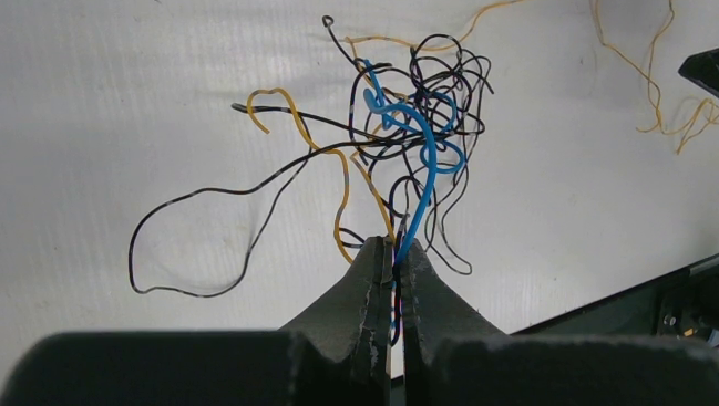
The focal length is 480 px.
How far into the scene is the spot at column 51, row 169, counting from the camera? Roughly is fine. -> roughly 25cm
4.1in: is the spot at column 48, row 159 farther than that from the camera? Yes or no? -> yes
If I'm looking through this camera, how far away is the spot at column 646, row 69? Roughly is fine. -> roughly 41cm
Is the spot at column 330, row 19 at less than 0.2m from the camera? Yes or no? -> no
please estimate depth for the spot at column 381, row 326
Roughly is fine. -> roughly 8cm
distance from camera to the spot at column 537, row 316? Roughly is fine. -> roughly 43cm
